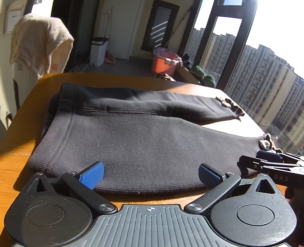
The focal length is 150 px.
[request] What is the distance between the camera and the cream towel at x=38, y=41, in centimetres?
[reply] Roughly 25.8 centimetres
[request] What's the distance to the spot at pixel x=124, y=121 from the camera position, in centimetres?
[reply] Roughly 21.7 centimetres
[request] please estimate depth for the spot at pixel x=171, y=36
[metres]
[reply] Roughly 2.261 metres
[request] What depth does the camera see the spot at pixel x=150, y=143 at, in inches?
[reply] Roughly 7.8 inches
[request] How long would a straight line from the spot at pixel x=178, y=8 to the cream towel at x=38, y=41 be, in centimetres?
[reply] Roughly 251.3 centimetres
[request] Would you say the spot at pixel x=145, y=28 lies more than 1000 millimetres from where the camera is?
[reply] Yep
